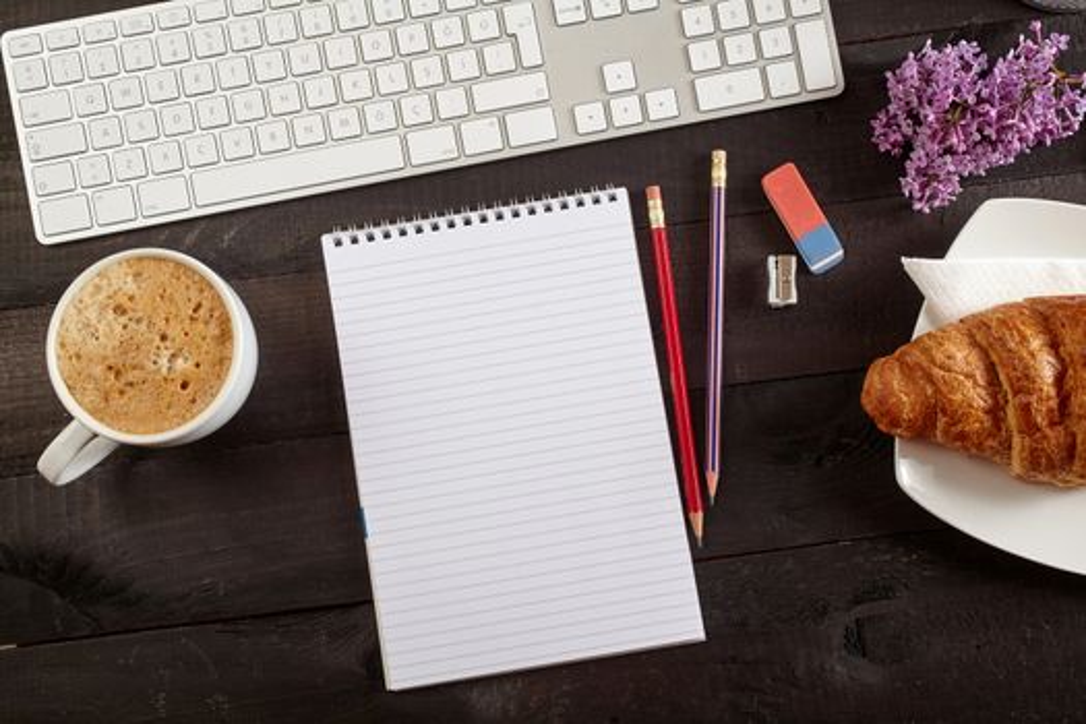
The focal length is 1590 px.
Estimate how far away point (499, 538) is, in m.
0.773
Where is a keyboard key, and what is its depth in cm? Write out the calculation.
Location: (298, 170)
Edge pixels: (195, 191), (402, 152)
Apparent size = sqrt((402 - 195)^2 + (191 - 152)^2) = 211 px
Physical size: about 10.4 cm
Depth = focal length * physical size / apparent size = 1590 * 10.4 / 211 = 78.4 cm
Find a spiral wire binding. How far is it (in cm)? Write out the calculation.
Location: (472, 216)
Edge pixels: (332, 240), (617, 193)
Apparent size = sqrt((617 - 332)^2 + (240 - 193)^2) = 289 px
Physical size: about 14.3 cm
Depth = focal length * physical size / apparent size = 1590 * 14.3 / 289 = 78.7 cm
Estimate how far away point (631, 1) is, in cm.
78.1
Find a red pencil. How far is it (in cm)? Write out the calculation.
Location: (675, 365)
Edge pixels: (654, 187), (700, 543)
Apparent size = sqrt((700 - 654)^2 + (543 - 187)^2) = 359 px
Physical size: about 17.5 cm
Depth = focal length * physical size / apparent size = 1590 * 17.5 / 359 = 77.5 cm
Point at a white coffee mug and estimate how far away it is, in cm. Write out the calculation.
Location: (108, 439)
Edge pixels: (38, 466), (243, 307)
Apparent size = sqrt((243 - 38)^2 + (466 - 307)^2) = 259 px
Physical size: about 12.0 cm
Depth = focal length * physical size / apparent size = 1590 * 12.0 / 259 = 73.7 cm
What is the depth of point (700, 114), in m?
0.782
